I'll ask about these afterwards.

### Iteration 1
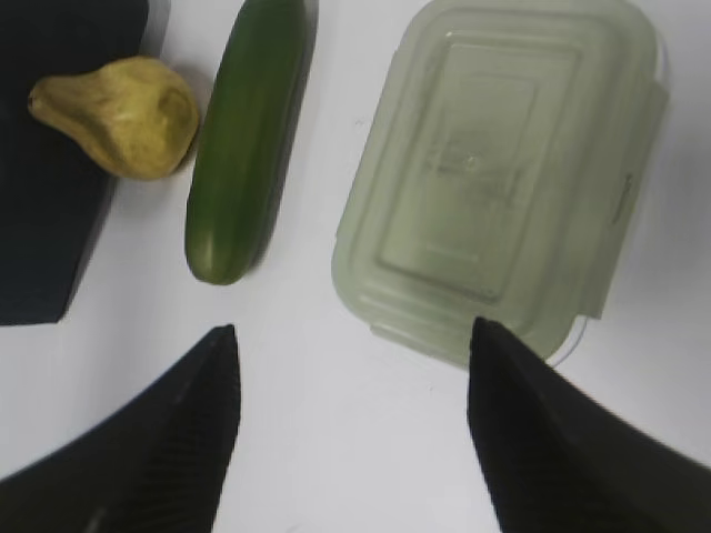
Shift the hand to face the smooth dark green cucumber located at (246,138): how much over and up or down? 53 millimetres to the left, then 6 millimetres up
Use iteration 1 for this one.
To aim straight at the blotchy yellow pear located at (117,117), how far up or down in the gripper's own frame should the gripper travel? 13 millimetres up

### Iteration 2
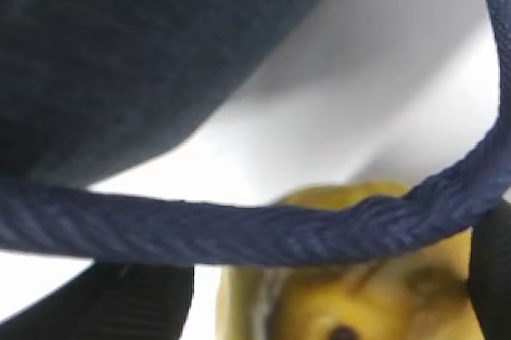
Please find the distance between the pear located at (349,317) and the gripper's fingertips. approximately 22 millimetres
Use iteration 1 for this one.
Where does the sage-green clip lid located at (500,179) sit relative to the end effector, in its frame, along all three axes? 56 millimetres to the right, then 13 millimetres up, then 91 millimetres forward
